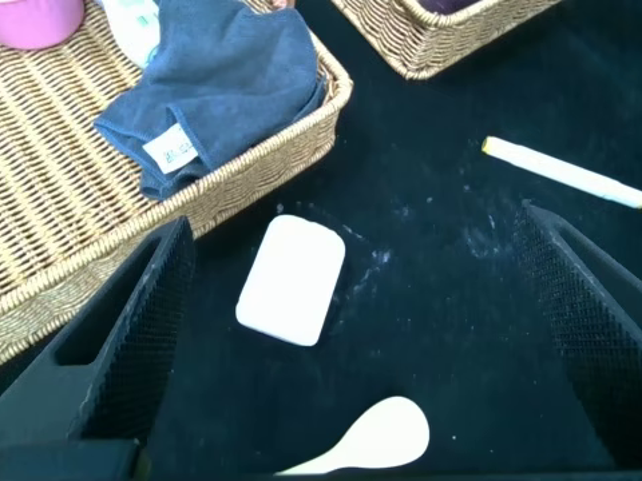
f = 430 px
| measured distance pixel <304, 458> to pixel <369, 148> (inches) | 9.7 |
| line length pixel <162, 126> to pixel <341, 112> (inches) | 6.1 |
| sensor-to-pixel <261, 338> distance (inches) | 11.9 |
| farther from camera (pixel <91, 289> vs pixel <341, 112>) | pixel <341, 112> |
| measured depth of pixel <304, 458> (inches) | 11.0 |
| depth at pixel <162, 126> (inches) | 12.3 |
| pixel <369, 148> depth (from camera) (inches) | 14.7 |
